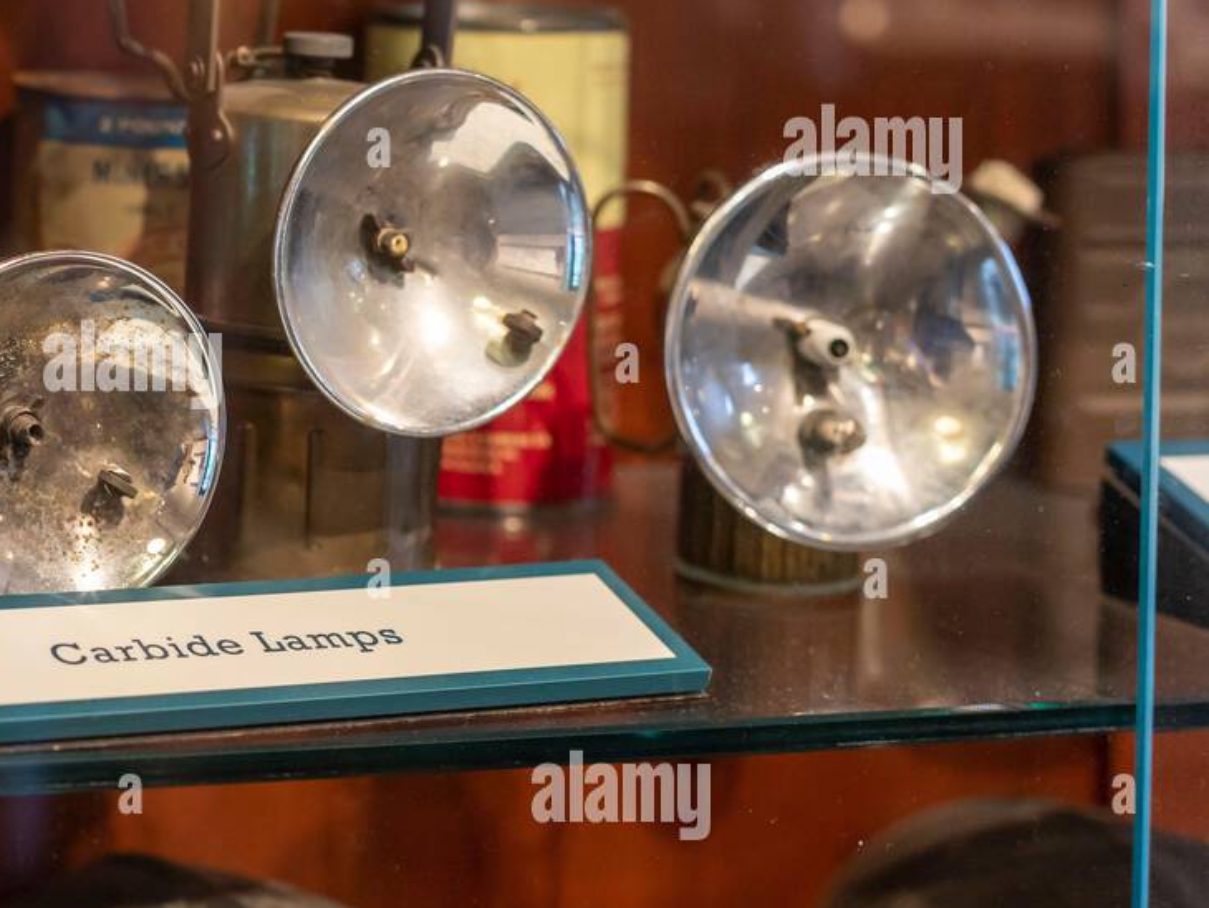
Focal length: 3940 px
(1) the teal label border vs the metal canister at x=597, y=143, which is further away
A. the teal label border B. the metal canister
Solution: B.
(2) Roughly how long would you say the metal canister at x=597, y=143 is?
A. 143 millimetres B. 76 millimetres
Solution: A.
(3) How wide must the gripper open to fit around the tin can with blue label?
A. 71 millimetres B. 155 millimetres C. 339 millimetres
Solution: A.
(4) the depth at the tin can with blue label?
A. 1831 millimetres B. 1088 millimetres
Solution: B.
(5) How wide is the metal canister at x=597, y=143 where the fingers would close on it?
A. 18 millimetres B. 39 millimetres C. 84 millimetres
Solution: C.
